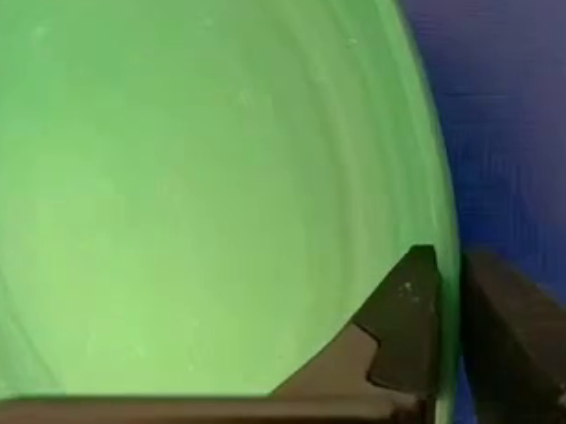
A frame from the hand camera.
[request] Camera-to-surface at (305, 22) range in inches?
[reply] roughly 5.3 in
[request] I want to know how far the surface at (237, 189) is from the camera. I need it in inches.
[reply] roughly 6.1 in
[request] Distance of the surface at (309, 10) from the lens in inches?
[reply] roughly 5.2 in
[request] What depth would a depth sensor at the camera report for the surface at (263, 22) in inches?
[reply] roughly 5.6 in
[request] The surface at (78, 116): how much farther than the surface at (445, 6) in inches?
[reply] roughly 1.2 in
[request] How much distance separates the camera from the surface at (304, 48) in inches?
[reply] roughly 5.4 in
